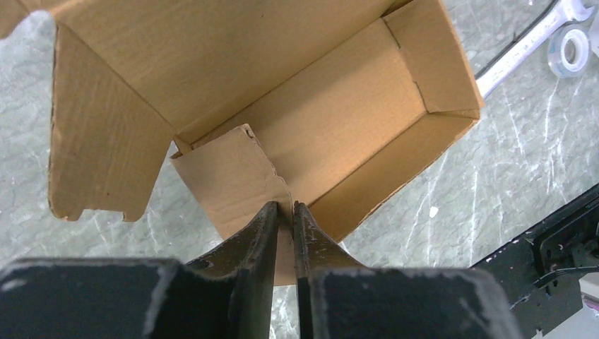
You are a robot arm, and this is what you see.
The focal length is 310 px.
Q: Give me the range from the camera to the box at (332, 134). Report lengths in m. No need to be exact.
A: 0.23
Q: ok so the spot at pixel (429, 118) and the spot at pixel (221, 255), which one is further away from the camera in this shot
A: spot at pixel (429, 118)
Q: Is distance camera to the spot at pixel (542, 199) smaller than 0.1 m? Reply YES or NO.
A: NO
Q: the spot at pixel (445, 22) vs the spot at pixel (466, 312), which is further away
A: spot at pixel (445, 22)
Q: How far from the camera would you say the spot at pixel (324, 214) is? Report lengths in m. No need to be exact.
A: 0.22
Q: How far does the spot at pixel (429, 118) sit from the box at (332, 134)? Report lengths in m. No need to be exact.
A: 0.09
Q: depth of the spot at pixel (338, 78)
Report lengths in m. No need to be exact.
A: 0.23
